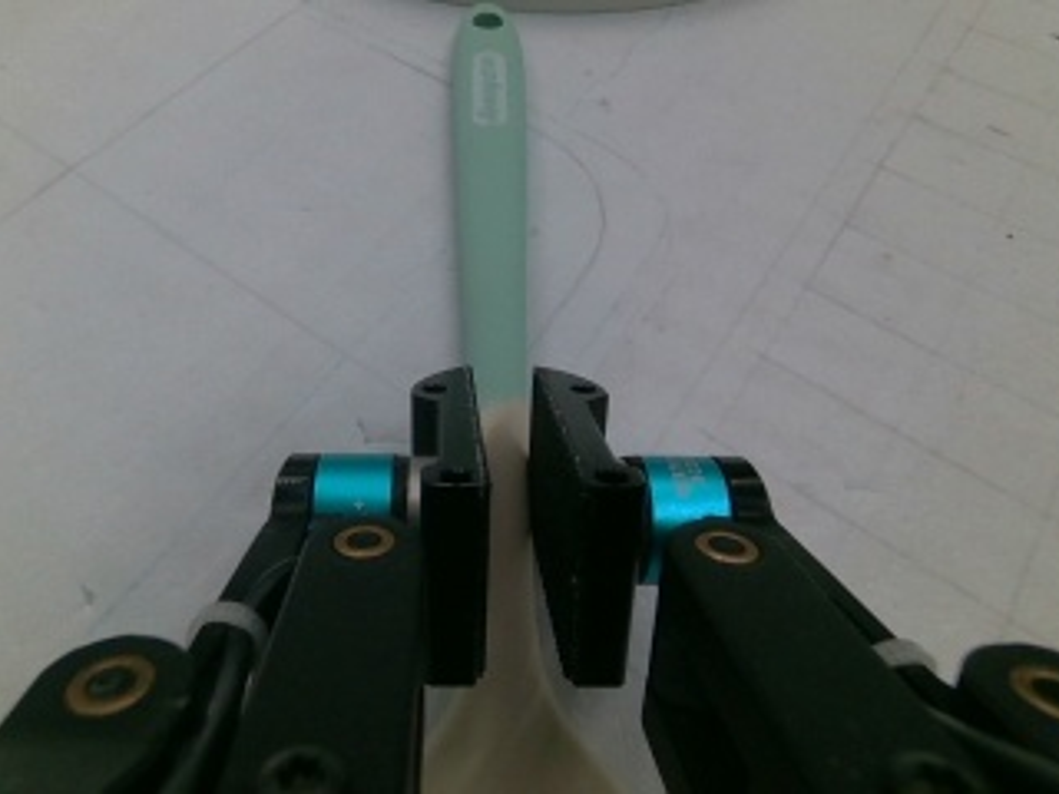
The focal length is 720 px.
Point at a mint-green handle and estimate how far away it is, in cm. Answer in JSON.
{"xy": [488, 77], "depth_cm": 15.1}
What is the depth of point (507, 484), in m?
0.09
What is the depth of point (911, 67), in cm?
16.4
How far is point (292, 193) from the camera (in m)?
0.14
